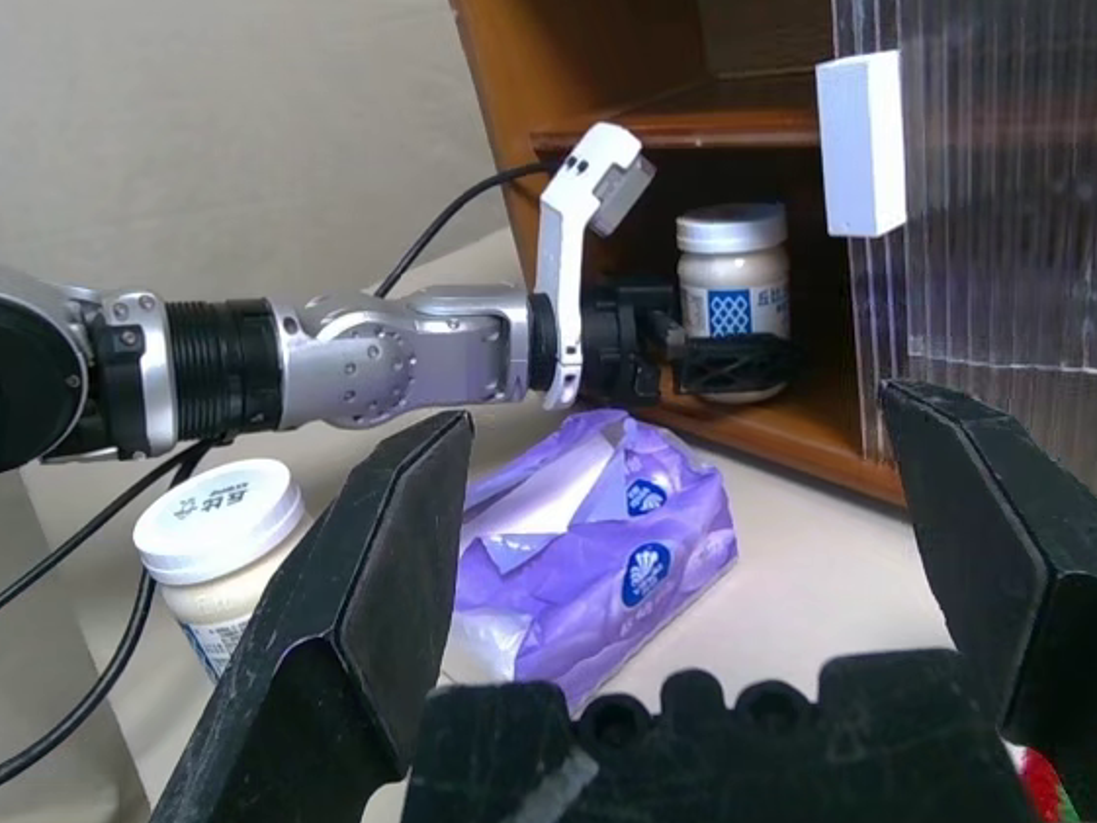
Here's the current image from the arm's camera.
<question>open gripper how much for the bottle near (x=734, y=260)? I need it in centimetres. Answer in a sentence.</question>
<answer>My estimate is 5.5 centimeters.</answer>
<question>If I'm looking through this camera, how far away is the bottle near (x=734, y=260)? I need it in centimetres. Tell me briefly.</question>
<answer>36.4 centimeters, roughly.</answer>
